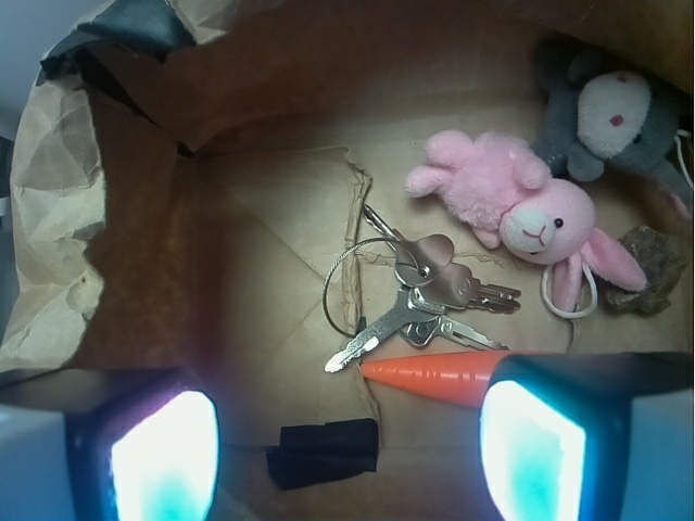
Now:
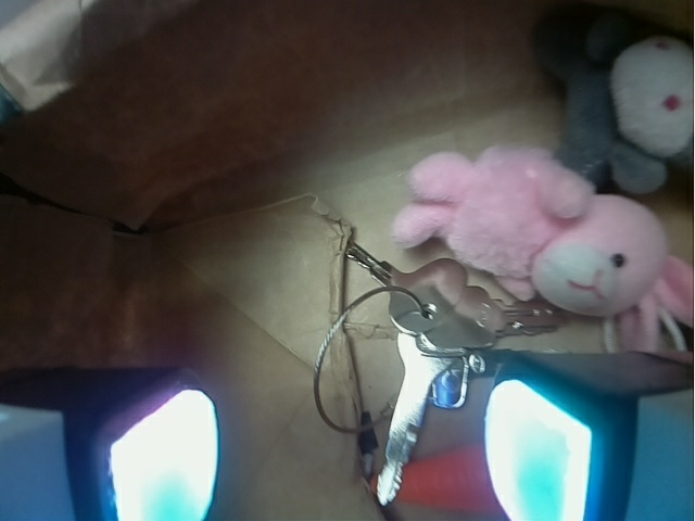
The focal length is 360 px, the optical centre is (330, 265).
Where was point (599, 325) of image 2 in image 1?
[541, 273]
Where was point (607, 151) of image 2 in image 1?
[567, 148]
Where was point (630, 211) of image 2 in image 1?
[574, 191]
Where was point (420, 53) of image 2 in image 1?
[447, 50]
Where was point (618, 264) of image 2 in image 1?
[558, 225]
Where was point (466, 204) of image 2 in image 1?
[463, 170]
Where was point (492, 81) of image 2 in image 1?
[496, 82]
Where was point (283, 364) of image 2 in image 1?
[303, 276]
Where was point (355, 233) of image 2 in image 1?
[372, 183]
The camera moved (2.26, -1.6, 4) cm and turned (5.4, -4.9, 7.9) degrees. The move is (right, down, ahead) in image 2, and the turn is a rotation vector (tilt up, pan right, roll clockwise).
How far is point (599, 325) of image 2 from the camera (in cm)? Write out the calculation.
Match in image 1: (541, 273)
Lens distortion: too large to triangulate
Depth ≈ 11.7 cm
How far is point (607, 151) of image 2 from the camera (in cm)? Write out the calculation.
Match in image 1: (567, 148)
Lens distortion: too large to triangulate
Depth ≈ 10.1 cm
